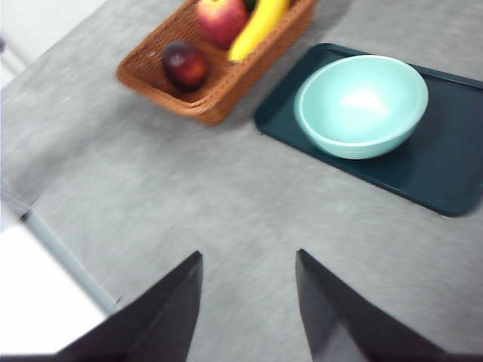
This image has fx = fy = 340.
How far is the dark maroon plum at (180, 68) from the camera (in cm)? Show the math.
True size ≈ 6.0 cm
Opposite edges: (169, 80), (200, 49)
Size in pixels = sqrt((200 - 169)^2 + (80 - 49)^2) = 44 px
Depth = focal length * true size / size in pixels = 340 * 6.0 / 44 = 46.4 cm
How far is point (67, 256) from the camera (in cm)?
41.5
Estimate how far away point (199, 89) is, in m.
0.493
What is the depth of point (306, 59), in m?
0.468
